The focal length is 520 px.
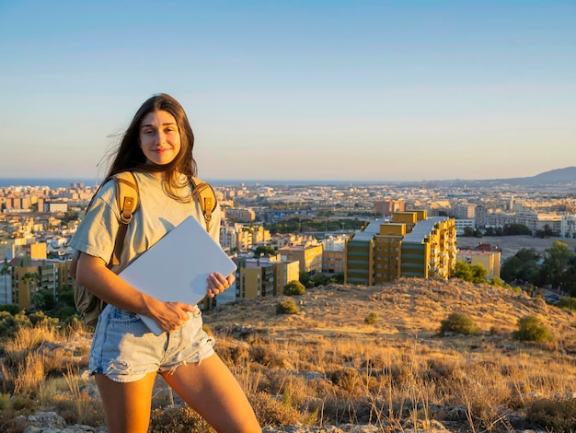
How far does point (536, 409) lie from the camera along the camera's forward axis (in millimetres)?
2883

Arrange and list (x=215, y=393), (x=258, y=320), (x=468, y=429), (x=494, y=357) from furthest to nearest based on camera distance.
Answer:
1. (x=258, y=320)
2. (x=494, y=357)
3. (x=468, y=429)
4. (x=215, y=393)

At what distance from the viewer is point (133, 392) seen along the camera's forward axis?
1465 mm

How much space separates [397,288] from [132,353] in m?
16.7

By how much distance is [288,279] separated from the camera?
1164 inches

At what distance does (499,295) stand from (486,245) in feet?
89.2

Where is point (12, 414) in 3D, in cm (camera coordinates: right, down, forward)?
(-142, 102, 267)

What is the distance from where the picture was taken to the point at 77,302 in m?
1.55

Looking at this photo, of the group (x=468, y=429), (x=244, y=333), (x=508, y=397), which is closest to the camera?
(x=468, y=429)

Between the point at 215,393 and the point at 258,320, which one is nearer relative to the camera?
the point at 215,393

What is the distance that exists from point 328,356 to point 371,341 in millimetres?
3407

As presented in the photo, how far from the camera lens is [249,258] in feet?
111

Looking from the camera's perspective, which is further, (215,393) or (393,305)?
(393,305)

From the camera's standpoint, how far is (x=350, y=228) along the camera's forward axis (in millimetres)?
77688

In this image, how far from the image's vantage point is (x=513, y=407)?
3.18 m

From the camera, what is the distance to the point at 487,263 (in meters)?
35.6

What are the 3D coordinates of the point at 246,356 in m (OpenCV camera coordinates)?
(-0.38, 1.29, 4.76)

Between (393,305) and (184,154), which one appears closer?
(184,154)

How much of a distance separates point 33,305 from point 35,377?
27.8 meters

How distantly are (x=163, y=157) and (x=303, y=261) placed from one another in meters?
37.6

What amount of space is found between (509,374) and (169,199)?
4665 mm

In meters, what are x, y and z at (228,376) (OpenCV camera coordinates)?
(-0.18, 0.49, 1.58)

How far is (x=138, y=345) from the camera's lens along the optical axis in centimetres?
147
